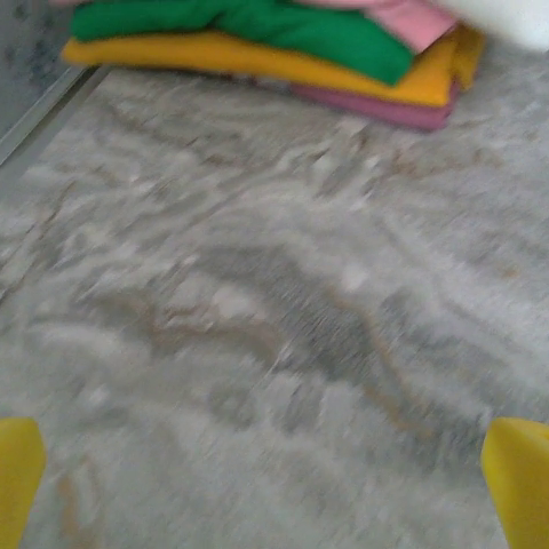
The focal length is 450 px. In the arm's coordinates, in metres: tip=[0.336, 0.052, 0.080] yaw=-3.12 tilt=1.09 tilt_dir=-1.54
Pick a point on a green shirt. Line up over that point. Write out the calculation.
Green shirt: pixel (261, 23)
Spot straight below the gripper: (264, 503)
Error right in the image ≈ 0.000 m
Error up in the image ≈ 0.218 m
Image right, in the arm's axes = (cos(yaw), sin(yaw)) = (cos(-3.12), sin(-3.12)) = (-1.000, -0.022)
Image up, in the arm's axes = (-sin(yaw), cos(yaw)) = (0.022, -1.000)
Move = error right × image right + error up × image up = 0.000 × (-1.000, -0.022) + 0.218 × (0.022, -1.000) = (0.005, -0.218) m
Target = tip + move = (0.336, 0.052) + (0.005, -0.218) = (0.341, -0.166) m
Length of the move = √(0.005² + (-0.218)²) = 0.218 m
Already lined up (within 0.02 m)? 0.218 ≥ 0.02, so no
